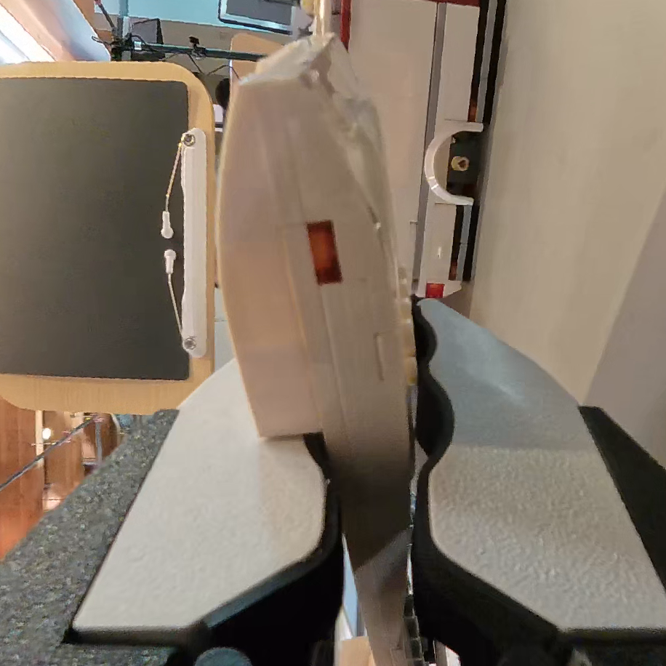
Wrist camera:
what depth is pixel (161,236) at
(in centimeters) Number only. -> 58.6
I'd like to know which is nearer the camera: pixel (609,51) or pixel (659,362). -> pixel (659,362)
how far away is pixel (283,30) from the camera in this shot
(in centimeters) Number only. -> 249.0
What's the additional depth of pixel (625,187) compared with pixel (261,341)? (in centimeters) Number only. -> 6.1
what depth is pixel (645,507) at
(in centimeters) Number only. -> 7.3
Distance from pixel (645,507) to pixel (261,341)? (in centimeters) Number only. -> 5.6
